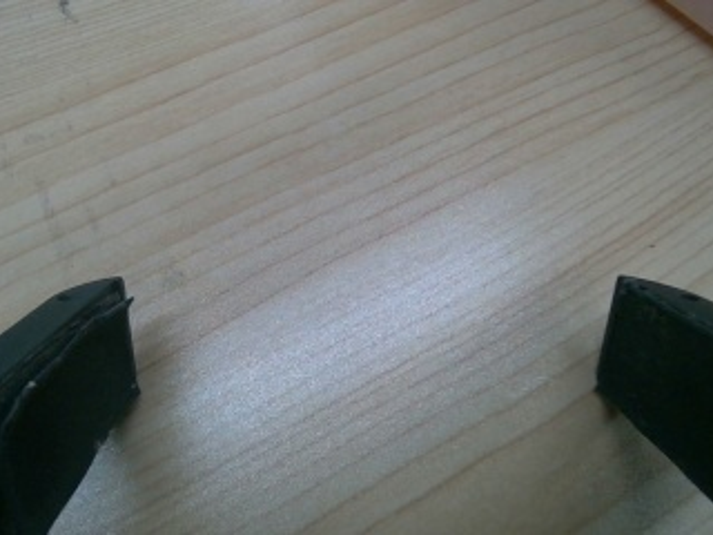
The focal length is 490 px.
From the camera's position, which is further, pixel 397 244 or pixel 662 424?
pixel 397 244

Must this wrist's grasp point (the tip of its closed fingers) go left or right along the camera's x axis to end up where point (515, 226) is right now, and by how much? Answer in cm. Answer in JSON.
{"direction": "right", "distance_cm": 4.0}

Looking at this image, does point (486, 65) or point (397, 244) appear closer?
point (397, 244)

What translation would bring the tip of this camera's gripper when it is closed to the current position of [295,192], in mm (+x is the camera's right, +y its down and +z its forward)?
(-15, -26, 7)

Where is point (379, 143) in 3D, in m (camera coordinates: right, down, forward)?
(0.006, -0.033, 0.128)

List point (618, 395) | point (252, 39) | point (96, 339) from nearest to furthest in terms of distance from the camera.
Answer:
point (96, 339) < point (618, 395) < point (252, 39)

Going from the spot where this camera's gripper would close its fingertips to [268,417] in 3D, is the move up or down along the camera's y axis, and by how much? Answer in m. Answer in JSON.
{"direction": "down", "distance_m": 0.024}

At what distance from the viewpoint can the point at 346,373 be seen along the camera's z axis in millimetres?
105

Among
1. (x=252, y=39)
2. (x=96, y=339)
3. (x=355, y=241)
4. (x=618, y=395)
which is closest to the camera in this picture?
(x=96, y=339)

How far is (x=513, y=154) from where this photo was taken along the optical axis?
13.0 centimetres

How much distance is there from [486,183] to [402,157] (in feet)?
0.074

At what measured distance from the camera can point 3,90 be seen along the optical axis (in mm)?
127

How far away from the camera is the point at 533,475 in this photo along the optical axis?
10.0 cm

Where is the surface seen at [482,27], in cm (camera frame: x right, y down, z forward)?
(3.7, -7.1, 14.6)

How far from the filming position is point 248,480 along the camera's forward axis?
95 millimetres

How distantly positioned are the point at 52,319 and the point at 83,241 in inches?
2.05

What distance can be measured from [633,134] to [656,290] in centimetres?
6.9

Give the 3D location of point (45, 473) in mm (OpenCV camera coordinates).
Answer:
(-40, 27, 59)

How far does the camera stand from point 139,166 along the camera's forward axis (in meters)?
0.121

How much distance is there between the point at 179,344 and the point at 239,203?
37mm

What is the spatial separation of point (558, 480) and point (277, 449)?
0.057 metres

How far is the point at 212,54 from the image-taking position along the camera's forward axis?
0.136 metres

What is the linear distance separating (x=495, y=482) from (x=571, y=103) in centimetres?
10.1

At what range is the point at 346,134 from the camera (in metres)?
0.128

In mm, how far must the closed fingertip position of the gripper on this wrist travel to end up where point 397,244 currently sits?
17

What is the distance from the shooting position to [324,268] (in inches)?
4.48
